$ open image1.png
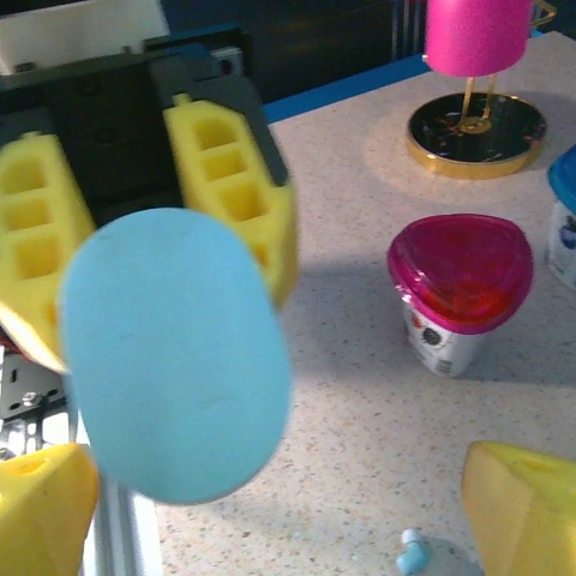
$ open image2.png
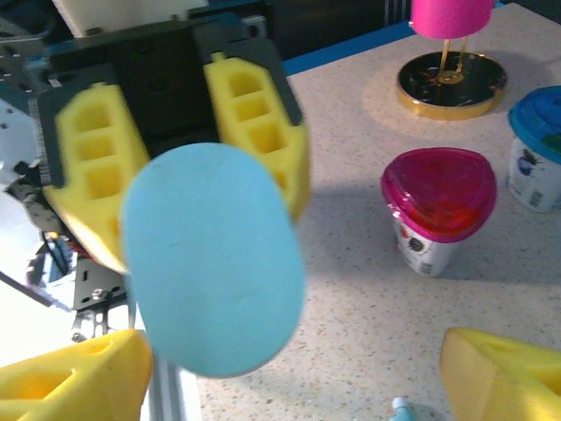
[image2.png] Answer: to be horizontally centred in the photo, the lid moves left.
